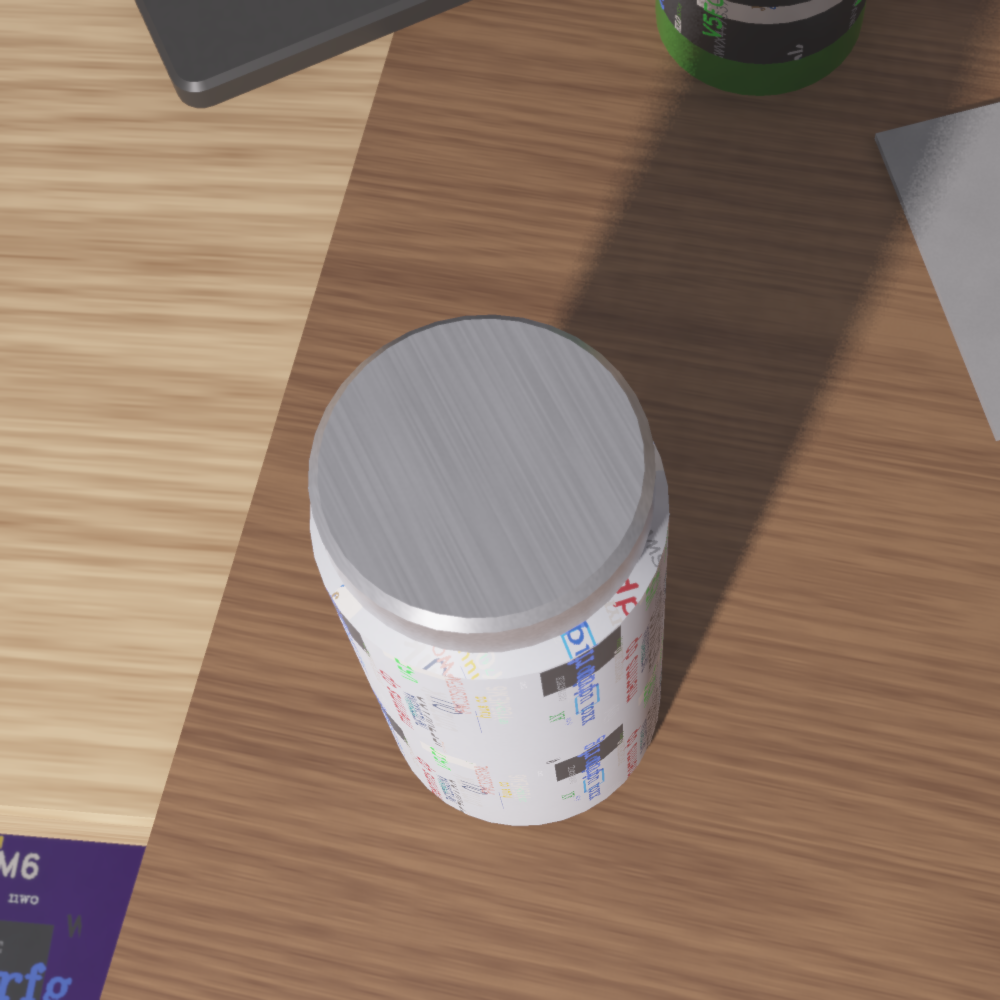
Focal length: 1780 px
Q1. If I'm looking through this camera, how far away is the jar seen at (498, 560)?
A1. Approximately 0.31 m

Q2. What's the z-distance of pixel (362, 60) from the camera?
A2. Approximately 0.53 m

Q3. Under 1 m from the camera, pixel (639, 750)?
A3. Yes

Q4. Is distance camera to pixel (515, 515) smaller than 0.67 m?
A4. Yes

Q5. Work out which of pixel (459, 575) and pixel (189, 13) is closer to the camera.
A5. Pixel (459, 575)

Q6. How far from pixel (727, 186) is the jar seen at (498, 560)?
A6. Approximately 0.23 m

